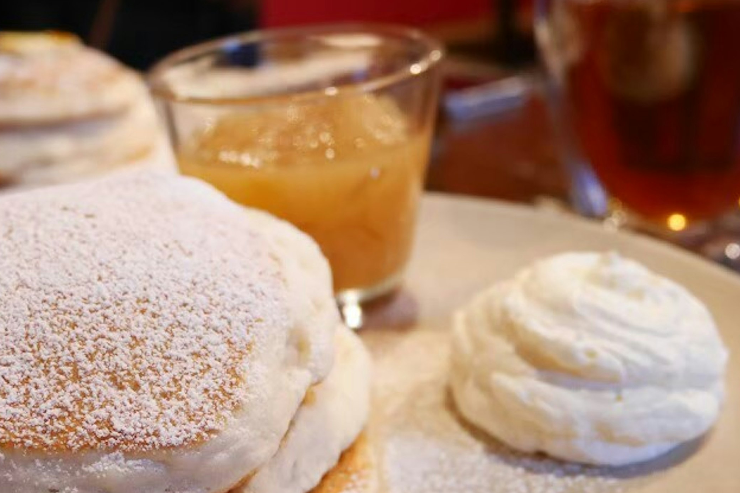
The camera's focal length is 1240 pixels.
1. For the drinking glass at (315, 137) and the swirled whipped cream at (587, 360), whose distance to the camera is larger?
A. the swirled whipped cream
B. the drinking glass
B
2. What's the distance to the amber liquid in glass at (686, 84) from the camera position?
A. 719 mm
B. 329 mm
B
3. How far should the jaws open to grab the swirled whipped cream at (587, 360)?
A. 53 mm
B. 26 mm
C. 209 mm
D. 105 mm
A
